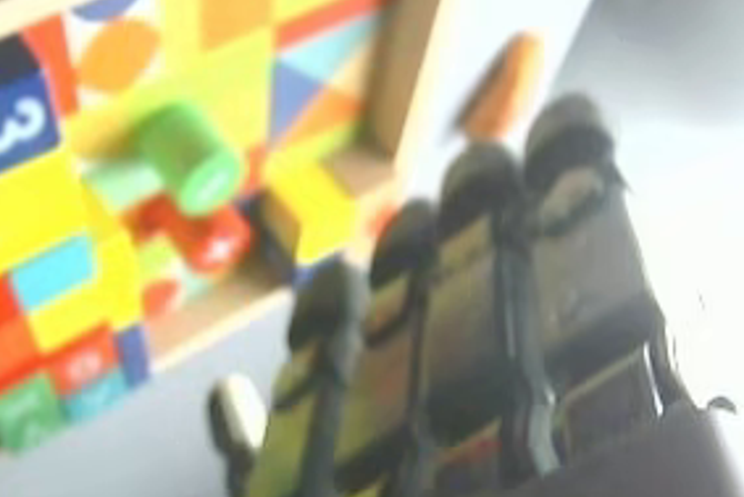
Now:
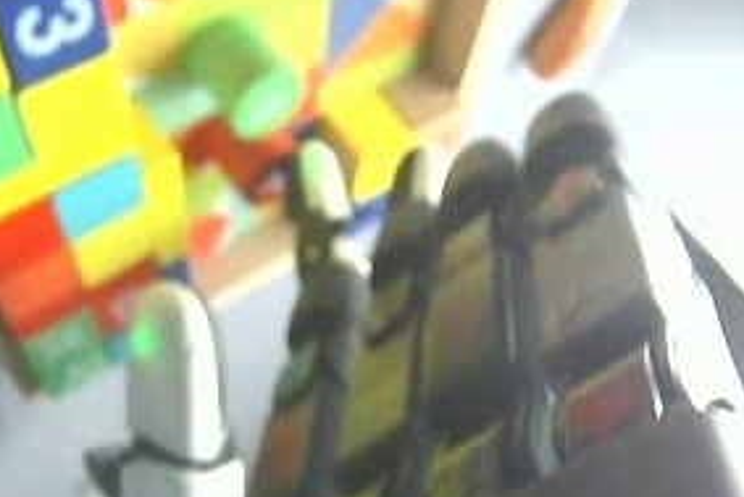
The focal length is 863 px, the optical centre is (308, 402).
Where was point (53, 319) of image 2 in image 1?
[11, 383]
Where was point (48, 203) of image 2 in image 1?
[5, 280]
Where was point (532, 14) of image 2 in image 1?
[462, 90]
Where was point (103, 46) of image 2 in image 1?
[55, 141]
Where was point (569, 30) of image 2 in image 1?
[499, 102]
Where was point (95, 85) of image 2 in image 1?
[48, 175]
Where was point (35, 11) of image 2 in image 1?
out of view
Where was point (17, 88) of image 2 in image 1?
out of view
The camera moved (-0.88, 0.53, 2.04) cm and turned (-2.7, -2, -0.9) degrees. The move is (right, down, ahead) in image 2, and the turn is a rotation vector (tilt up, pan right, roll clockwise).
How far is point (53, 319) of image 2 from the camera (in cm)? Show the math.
Match in image 1: (11, 383)
Lens distortion: small
With the camera's turn undone = (11, 383) rotated by (2.7, 2, 0.9) degrees = (44, 338)
Parallax in y = 338 − 319 = 19 px
Pixels from centre = 338 − 402 = -64 px
Depth = (focal length × move down − pixels from centre × move ahead) / parallax = (863 × 0.53 − (-64) × 2.04) / 19 = (457.39 − (-130.56)) / 19 = 587.95 / 19 = 30.9 cm
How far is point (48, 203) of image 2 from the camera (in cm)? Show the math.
Match in image 1: (5, 280)
Lens distortion: small
With the camera's turn undone = (5, 280) rotated by (2.7, 2, 0.9) degrees = (38, 235)
Parallax in y = 235 − 203 = 32 px
Pixels from centre = 235 − 402 = -167 px
Depth = (focal length × move down − pixels from centre × move ahead) / parallax = (863 × 0.53 − (-167) × 2.04) / 32 = (457.39 − (-340.68)) / 32 = 798.07 / 32 = 24.9 cm
